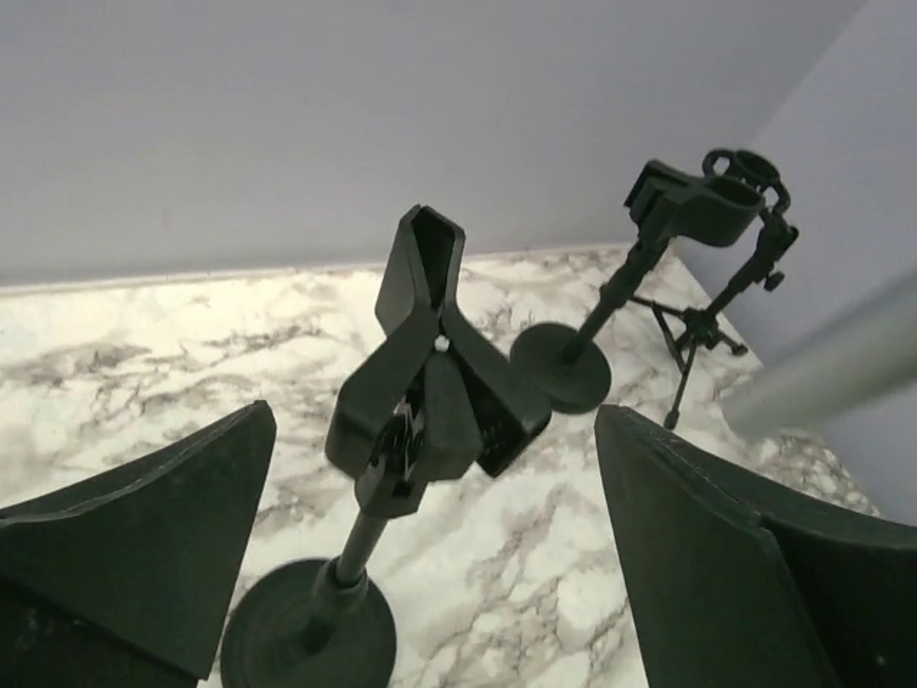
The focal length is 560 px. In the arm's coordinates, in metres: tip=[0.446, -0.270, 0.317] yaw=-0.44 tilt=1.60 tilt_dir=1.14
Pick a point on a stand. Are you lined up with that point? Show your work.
Stand: at (456, 390)
Spot straight below the gripper: (438, 421)
Error right in the image ≈ 0.000 m
Error up in the image ≈ -0.003 m
Image right, in the arm's axes = (cos(yaw), sin(yaw)) = (cos(-0.44), sin(-0.44)) = (0.905, -0.426)
Image up, in the arm's axes = (-sin(yaw), cos(yaw)) = (0.426, 0.905)
Move = error right × image right + error up × image up = 0.000 × (0.905, -0.426) + (-0.003) × (0.426, 0.905) = (-0.001, -0.003) m
Target = tip + move = (0.446, -0.270) + (-0.001, -0.003) = (0.445, -0.273) m
Distance to move = √((-0.001)² + (-0.003)²) = 0.003 m
Lined up (within 0.02 m)? 0.003 < 0.02, so yes
